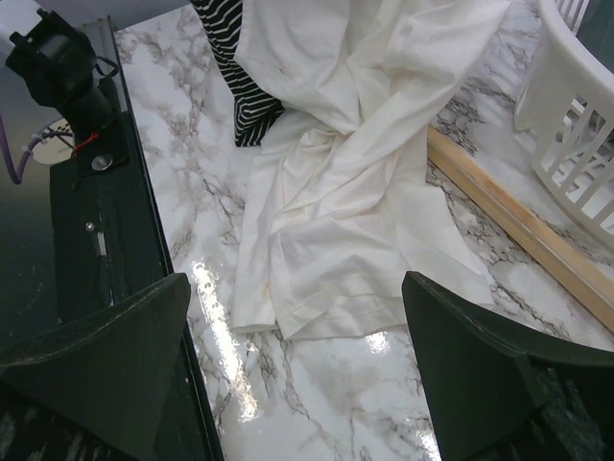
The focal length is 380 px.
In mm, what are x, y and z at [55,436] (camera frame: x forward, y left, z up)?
(72, 49, -39)

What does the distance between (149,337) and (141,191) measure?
42.1cm

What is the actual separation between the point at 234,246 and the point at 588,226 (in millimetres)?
370

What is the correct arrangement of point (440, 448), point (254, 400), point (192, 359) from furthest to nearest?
1. point (192, 359)
2. point (254, 400)
3. point (440, 448)

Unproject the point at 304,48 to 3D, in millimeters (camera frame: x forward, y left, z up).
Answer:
(396, 5, 194)

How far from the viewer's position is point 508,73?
0.509 m

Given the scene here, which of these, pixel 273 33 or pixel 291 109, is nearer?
pixel 273 33

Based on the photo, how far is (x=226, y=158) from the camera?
49.7 cm

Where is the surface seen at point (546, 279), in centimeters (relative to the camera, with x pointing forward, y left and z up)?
(36.8, -23.4, -4.6)

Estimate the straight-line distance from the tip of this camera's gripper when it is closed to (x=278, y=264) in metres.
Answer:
0.219

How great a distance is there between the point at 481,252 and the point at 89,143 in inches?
21.16

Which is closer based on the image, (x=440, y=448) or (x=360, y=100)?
(x=440, y=448)

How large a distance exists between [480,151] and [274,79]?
25.7 centimetres

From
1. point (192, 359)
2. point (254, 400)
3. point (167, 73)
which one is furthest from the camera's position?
point (167, 73)

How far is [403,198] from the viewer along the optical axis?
1.421 ft

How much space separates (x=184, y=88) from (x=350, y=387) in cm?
49.3

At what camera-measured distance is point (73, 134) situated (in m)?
0.554

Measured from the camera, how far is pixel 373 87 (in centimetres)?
41.8

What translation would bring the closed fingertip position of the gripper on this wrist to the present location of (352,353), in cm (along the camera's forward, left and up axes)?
(20.8, -4.7, -9.5)

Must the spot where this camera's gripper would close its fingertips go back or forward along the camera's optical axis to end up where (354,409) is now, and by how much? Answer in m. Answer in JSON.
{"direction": "forward", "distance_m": 0.184}

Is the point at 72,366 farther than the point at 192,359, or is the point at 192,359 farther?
the point at 192,359

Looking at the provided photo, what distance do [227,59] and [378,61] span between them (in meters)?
0.169

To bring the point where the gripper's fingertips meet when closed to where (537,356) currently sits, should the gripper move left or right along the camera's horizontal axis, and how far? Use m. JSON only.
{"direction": "right", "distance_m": 0.047}

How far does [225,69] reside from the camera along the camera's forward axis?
0.442 metres

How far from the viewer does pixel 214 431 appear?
0.340 metres

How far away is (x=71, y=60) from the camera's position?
0.451m

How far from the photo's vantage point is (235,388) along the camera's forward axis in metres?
0.355
